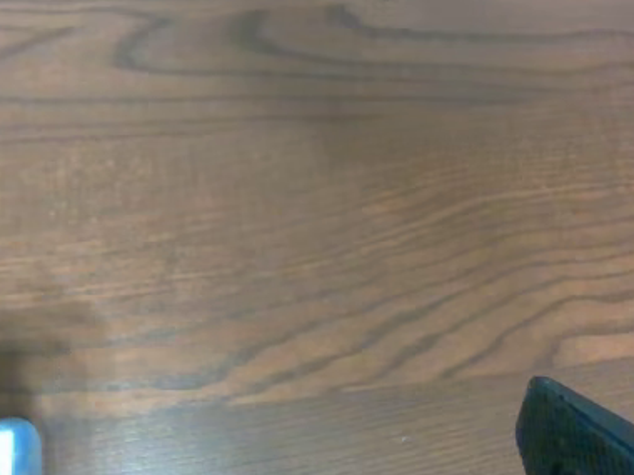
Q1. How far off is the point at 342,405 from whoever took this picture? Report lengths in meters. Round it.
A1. Close to 0.36 meters.

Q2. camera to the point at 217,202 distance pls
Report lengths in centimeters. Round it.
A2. Its depth is about 38 centimeters.

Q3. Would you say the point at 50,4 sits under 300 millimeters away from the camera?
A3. Nope.

